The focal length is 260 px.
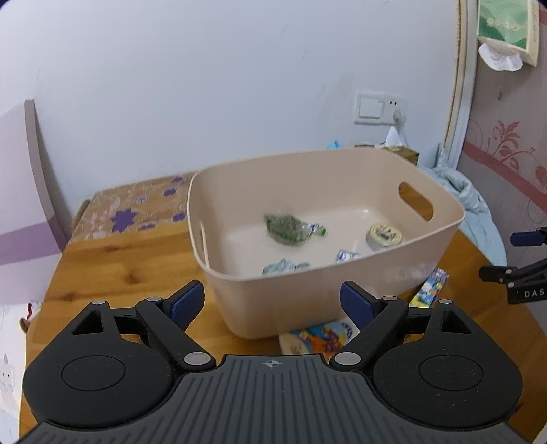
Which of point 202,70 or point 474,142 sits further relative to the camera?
point 474,142

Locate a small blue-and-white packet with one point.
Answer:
[345, 254]

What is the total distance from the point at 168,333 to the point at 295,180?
31.4 cm

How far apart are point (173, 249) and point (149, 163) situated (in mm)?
279

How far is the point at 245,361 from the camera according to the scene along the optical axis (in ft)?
0.20

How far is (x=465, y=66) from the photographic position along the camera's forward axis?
0.51 m

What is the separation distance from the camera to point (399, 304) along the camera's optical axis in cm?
9.0

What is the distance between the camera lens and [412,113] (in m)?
0.61

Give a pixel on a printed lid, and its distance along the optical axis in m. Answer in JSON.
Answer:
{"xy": [385, 234], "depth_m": 0.346}

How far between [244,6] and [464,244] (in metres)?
0.62

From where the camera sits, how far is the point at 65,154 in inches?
17.42

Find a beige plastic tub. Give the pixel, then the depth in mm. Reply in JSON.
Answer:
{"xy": [273, 302], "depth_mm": 192}

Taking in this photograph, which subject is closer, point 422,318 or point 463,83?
point 422,318

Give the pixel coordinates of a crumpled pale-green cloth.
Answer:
(285, 266)

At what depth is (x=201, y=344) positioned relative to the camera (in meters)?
0.24

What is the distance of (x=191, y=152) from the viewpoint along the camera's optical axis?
546 mm

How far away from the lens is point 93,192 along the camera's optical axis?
0.53 m

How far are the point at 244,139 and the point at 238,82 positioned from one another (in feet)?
0.44

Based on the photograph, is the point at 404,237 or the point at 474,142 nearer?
the point at 404,237

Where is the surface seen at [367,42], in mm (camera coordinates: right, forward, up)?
(228, 468, 436)

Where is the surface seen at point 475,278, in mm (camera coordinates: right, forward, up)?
(310, 290, -84)
